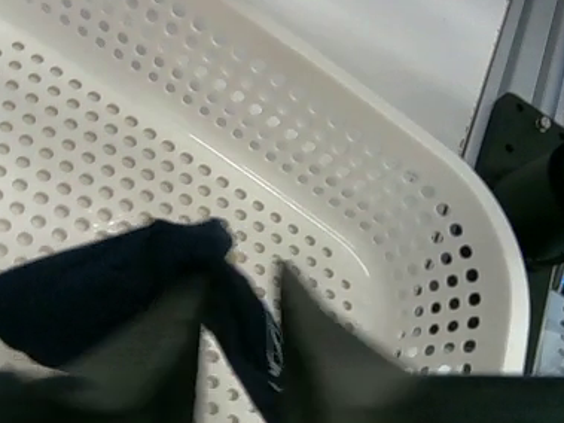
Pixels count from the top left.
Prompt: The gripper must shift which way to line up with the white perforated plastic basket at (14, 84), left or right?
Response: left

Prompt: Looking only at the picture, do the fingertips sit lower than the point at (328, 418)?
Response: no

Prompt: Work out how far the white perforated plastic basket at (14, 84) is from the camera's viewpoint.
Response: 302 mm

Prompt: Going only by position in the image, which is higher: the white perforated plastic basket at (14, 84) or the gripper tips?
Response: the white perforated plastic basket at (14, 84)

